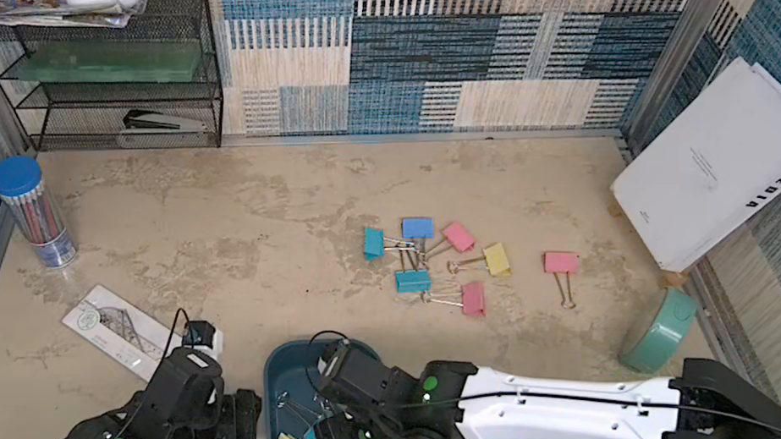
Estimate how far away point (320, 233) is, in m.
1.092
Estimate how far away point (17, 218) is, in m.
0.947
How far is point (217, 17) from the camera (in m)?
1.060
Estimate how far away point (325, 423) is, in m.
0.749
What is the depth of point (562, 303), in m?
1.004
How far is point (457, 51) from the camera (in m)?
1.129
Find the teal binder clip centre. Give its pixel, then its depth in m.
(404, 282), 1.019 m
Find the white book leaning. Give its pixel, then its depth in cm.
(732, 153), 91.3 cm
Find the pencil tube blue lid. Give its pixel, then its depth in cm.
(17, 180), 90.7 cm
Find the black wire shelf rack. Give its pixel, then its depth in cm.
(100, 52), 108.5 cm
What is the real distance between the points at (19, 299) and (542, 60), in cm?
98.0
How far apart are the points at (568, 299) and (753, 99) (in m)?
0.375
